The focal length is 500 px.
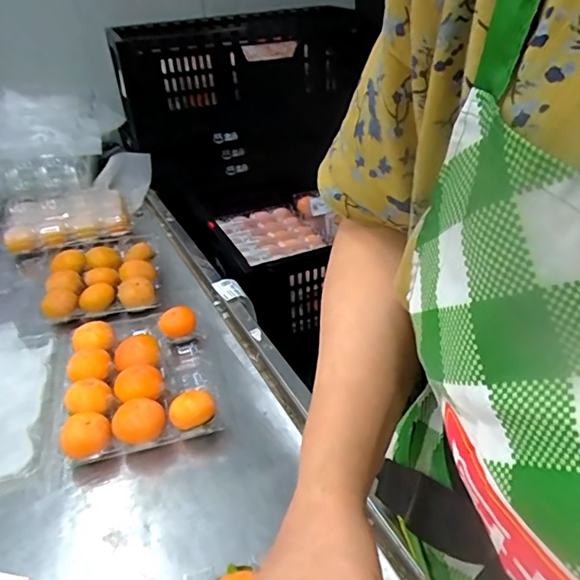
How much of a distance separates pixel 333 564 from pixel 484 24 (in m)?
0.224

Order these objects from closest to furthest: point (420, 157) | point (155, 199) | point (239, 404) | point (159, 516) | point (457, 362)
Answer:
point (457, 362) → point (420, 157) → point (159, 516) → point (239, 404) → point (155, 199)

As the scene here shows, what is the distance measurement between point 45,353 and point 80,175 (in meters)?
0.502

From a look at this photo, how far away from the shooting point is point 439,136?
9.25 inches

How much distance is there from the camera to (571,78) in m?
0.162

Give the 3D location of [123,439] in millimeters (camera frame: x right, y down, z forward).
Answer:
(-163, 146, 484)

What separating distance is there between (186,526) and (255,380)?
19.1 cm

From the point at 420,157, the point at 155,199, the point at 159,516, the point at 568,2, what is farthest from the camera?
the point at 155,199

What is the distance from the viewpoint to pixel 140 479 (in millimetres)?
484

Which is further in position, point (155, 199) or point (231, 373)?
point (155, 199)

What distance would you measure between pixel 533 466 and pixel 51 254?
851mm

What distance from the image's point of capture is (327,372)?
29.2cm

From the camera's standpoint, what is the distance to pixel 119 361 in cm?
57.2

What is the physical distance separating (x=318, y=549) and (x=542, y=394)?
0.380 ft

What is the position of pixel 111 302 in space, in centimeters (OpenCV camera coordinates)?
(-25.1, 1.8, 69.8)

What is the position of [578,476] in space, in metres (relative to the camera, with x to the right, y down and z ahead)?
(0.093, 0.060, 0.160)

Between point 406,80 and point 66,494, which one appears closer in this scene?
point 406,80

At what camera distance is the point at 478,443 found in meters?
0.199

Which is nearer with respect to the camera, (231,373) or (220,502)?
(220,502)

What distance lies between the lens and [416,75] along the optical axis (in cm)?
22.7

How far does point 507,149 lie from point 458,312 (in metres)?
0.064

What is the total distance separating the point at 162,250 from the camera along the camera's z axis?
0.824m

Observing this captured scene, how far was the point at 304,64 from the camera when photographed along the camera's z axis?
1.071 meters
